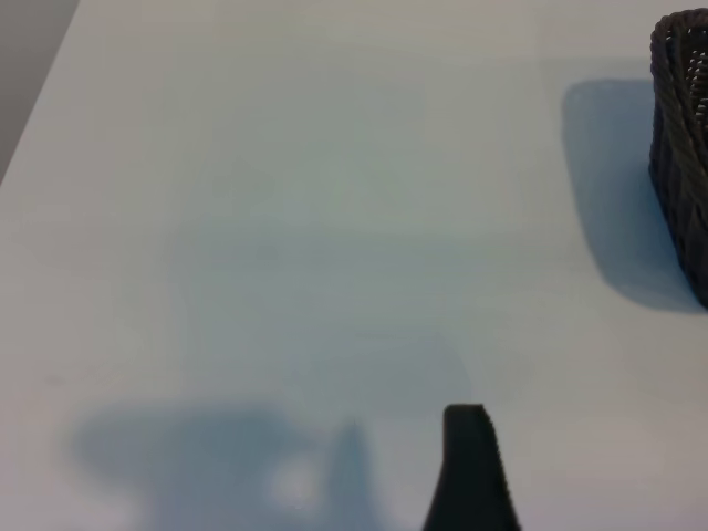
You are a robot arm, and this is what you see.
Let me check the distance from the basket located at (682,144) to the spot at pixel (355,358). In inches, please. 9.2
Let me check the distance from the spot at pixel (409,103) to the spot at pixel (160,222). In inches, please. 8.6
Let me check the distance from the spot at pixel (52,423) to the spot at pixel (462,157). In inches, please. 12.7
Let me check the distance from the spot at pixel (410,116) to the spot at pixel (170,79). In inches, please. 8.0
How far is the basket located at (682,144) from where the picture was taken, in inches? 13.6
